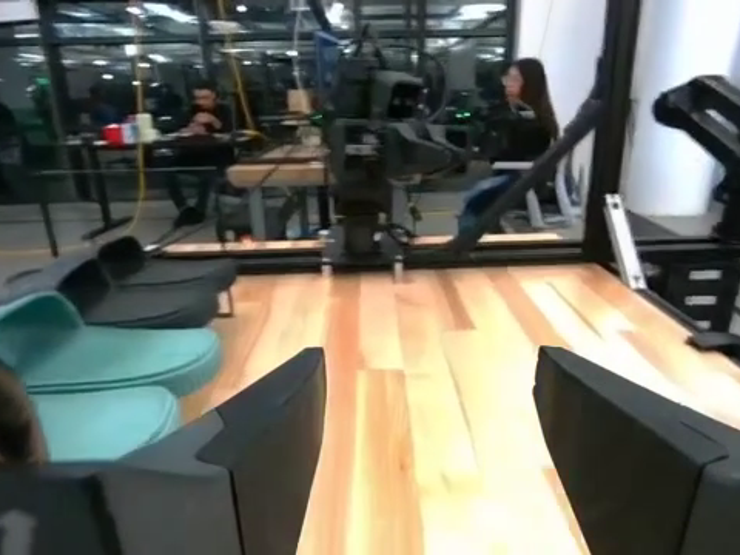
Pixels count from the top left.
viewer distance to point column 688, row 168 = 4112 millimetres
point column 57, row 423 observed depth = 303 millimetres
farther of point column 136, row 139 and point column 674, row 437 = point column 136, row 139
point column 709, row 387 z distance from camera = 437 millimetres
point column 282, row 426 depth estimate = 72 millimetres
Euclidean point column 709, row 387–point column 57, row 423 = 513 millimetres
point column 332, row 275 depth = 763 millimetres
